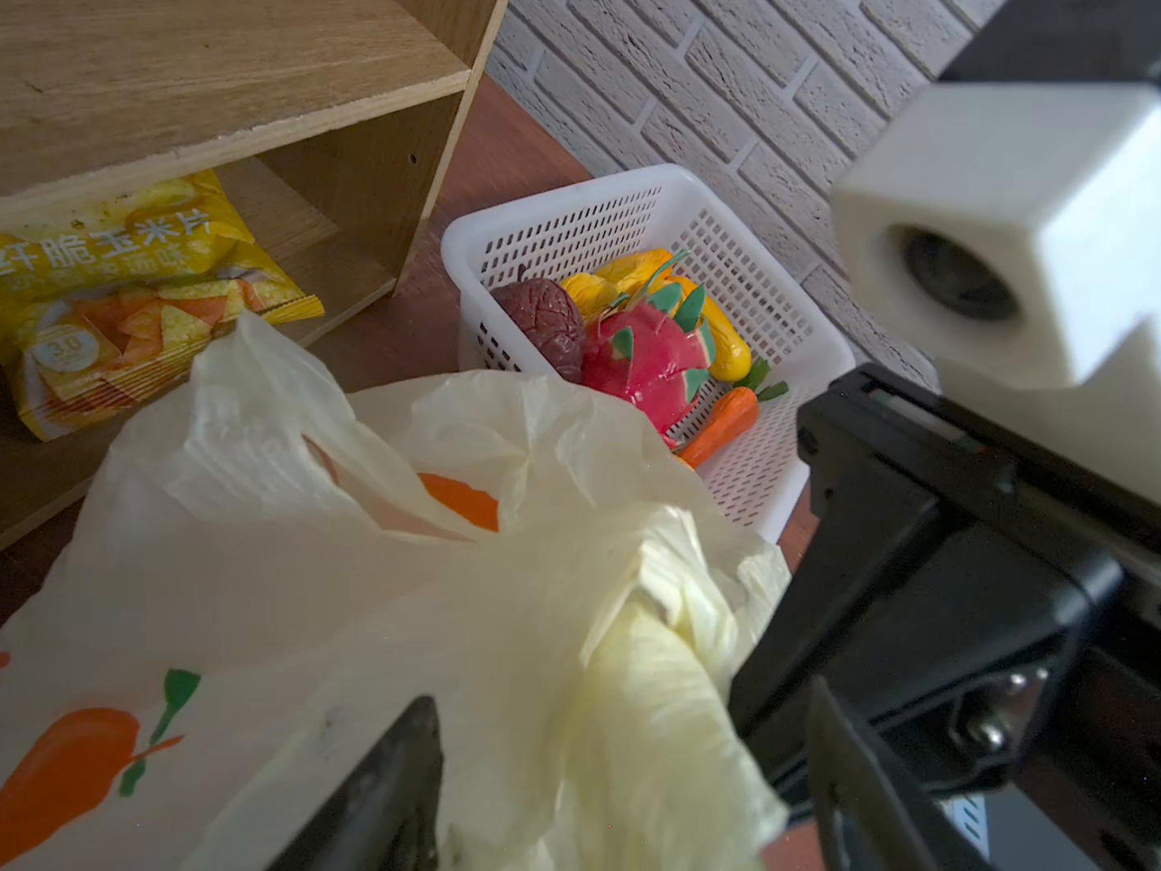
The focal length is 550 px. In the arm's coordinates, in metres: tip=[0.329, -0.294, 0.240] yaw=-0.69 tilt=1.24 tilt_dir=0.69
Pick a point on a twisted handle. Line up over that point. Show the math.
Twisted handle: at (646, 706)
Spot straight below the gripper: (506, 780)
Gap right in the image ≈ 0.003 m
Gap up in the image ≈ 0.003 m
Image right, in the arm's axes = (cos(yaw), sin(yaw)) = (cos(-0.69), sin(-0.69)) = (0.771, -0.637)
Image up, in the arm's axes = (-sin(yaw), cos(yaw)) = (0.637, 0.771)
Move = gap right × image right + gap up × image up = 0.003 × (0.771, -0.637) + 0.003 × (0.637, 0.771) = (0.004, 0.000) m
Goal = tip + move = (0.329, -0.294) + (0.004, 0.000) = (0.333, -0.294) m
Length of the move = √(0.004² + 0.000²) = 0.004 m
Lined up before the move (within 0.02 m)? 0.004 < 0.02, so yes
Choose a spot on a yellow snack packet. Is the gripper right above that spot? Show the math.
Yellow snack packet: at (113, 299)
Spot straight below the gripper: (506, 780)
Gap right in the image ≈ -0.179 m
Gap up in the image ≈ 0.183 m
Image right, in the arm's axes = (cos(yaw), sin(yaw)) = (cos(-0.69), sin(-0.69)) = (0.771, -0.637)
Image up, in the arm's axes = (-sin(yaw), cos(yaw)) = (0.637, 0.771)
Move = gap right × image right + gap up × image up = -0.179 × (0.771, -0.637) + 0.183 × (0.637, 0.771) = (-0.021, 0.255) m
Goal = tip + move = (0.329, -0.294) + (-0.021, 0.255) = (0.308, -0.039) m
Length of the move = √((-0.021)² + 0.255²) = 0.256 m
Lined up (within 0.02 m)? 0.256 ≥ 0.02, so no
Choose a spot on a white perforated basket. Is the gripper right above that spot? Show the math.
White perforated basket: at (577, 217)
Spot straight below the gripper: (506, 780)
Gap right in the image ≈ 0.033 m
Gap up in the image ≈ 0.362 m
Image right, in the arm's axes = (cos(yaw), sin(yaw)) = (cos(-0.69), sin(-0.69)) = (0.771, -0.637)
Image up, in the arm's axes = (-sin(yaw), cos(yaw)) = (0.637, 0.771)
Move = gap right × image right + gap up × image up = 0.033 × (0.771, -0.637) + 0.362 × (0.637, 0.771) = (0.256, 0.258) m
Goal = tip + move = (0.329, -0.294) + (0.256, 0.258) = (0.585, -0.036) m
Length of the move = √(0.256² + 0.258²) = 0.363 m
Lined up (within 0.02 m)? 0.363 ≥ 0.02, so no
